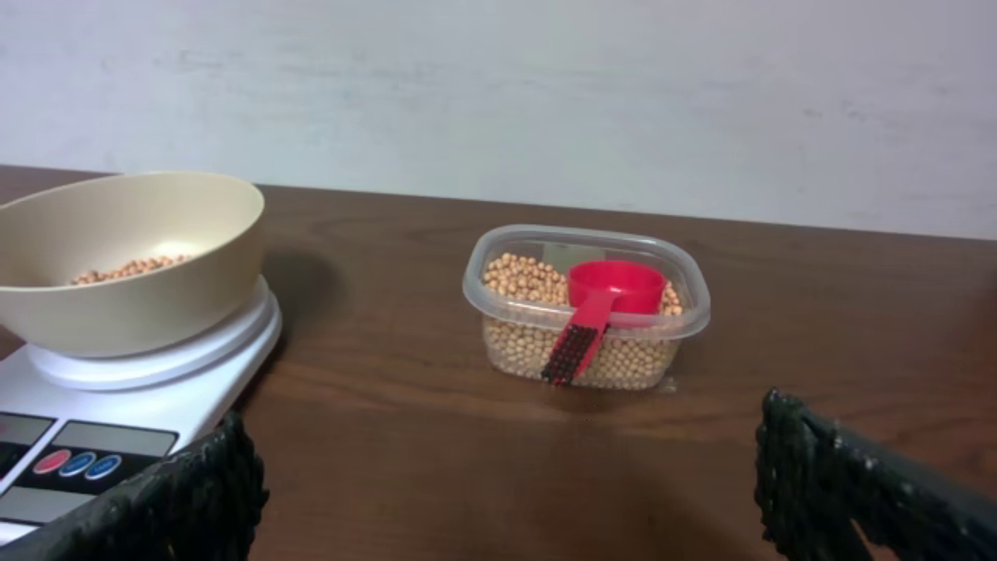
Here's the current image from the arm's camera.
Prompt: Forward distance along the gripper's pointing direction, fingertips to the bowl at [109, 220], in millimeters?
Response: 278 mm

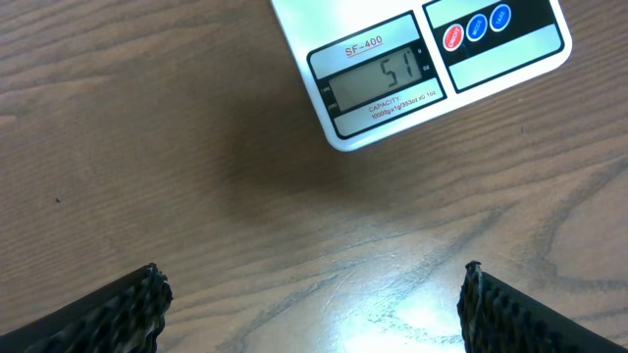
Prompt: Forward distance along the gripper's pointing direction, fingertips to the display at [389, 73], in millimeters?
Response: 121 mm

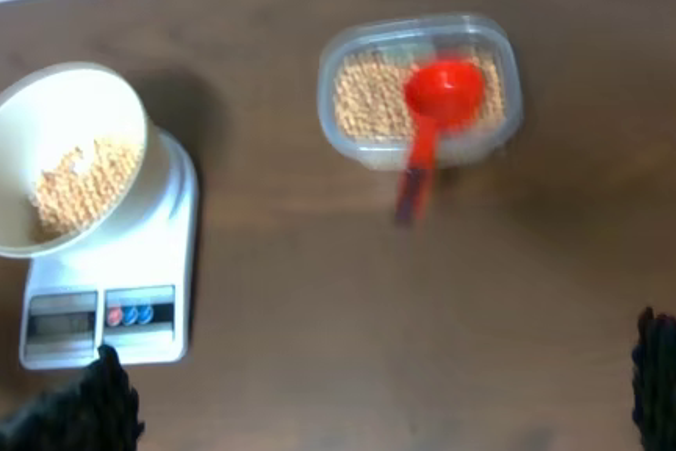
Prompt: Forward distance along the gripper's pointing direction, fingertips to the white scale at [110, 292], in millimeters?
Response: 291 mm

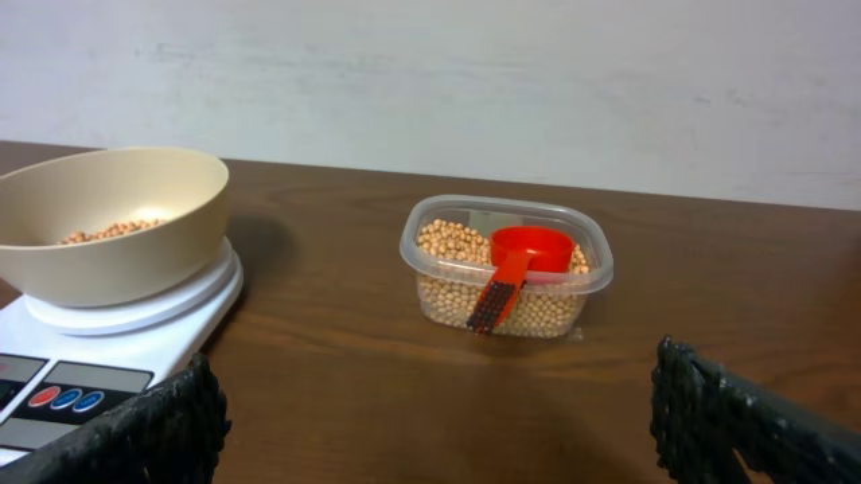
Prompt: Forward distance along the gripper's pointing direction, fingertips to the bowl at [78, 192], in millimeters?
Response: 270 mm

